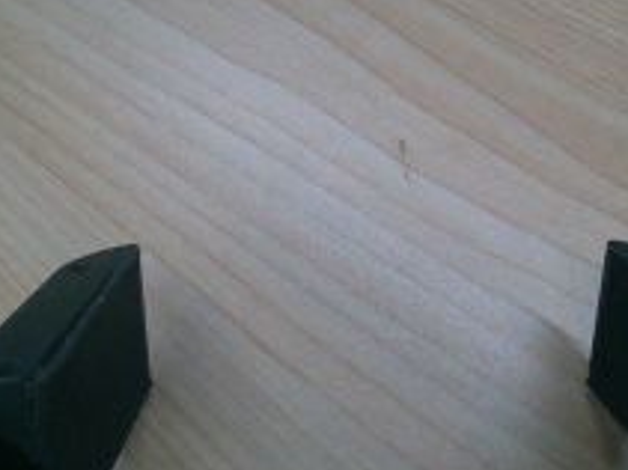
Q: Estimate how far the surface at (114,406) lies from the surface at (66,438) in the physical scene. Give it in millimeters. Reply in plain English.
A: The distance from the surface at (66,438) to the surface at (114,406) is 13 mm.
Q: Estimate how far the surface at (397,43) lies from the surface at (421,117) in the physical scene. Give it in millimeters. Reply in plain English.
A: The distance from the surface at (421,117) to the surface at (397,43) is 21 mm.
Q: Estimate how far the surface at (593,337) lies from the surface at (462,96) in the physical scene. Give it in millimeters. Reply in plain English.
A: The distance from the surface at (462,96) to the surface at (593,337) is 55 mm.
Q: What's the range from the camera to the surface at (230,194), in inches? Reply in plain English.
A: The surface at (230,194) appears at a camera distance of 4.8 in.
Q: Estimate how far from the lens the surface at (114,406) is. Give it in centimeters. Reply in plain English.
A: The surface at (114,406) has a depth from the camera of 7.7 cm.
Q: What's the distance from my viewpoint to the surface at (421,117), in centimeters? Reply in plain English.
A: From where the picture was taken, the surface at (421,117) is about 13.0 cm away.
